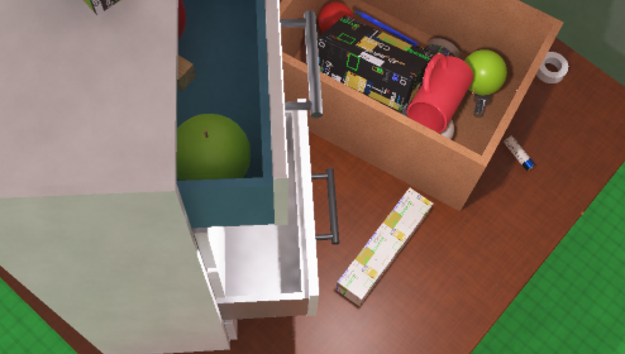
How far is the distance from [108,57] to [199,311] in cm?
37.8

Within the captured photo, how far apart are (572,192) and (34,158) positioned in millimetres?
926

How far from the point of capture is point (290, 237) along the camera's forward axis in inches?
40.57

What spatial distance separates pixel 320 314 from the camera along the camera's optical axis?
3.653ft

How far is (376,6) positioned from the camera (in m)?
1.36

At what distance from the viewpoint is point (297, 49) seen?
130.6cm

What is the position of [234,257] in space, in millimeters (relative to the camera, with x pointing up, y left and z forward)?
(-113, 108, 1015)

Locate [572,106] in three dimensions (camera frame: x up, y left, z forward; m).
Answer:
(0.126, -0.467, 1.289)

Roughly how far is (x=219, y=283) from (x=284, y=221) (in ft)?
0.64

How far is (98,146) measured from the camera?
56.9 centimetres

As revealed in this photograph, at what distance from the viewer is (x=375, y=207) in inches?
46.94

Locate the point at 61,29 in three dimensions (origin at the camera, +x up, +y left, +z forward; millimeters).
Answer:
(120, 205, 612)

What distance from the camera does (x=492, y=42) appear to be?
49.71 inches

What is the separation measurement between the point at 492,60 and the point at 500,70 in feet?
0.07

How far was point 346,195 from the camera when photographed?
3.937 ft

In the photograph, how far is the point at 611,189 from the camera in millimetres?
2227

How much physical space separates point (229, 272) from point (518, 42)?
0.63m
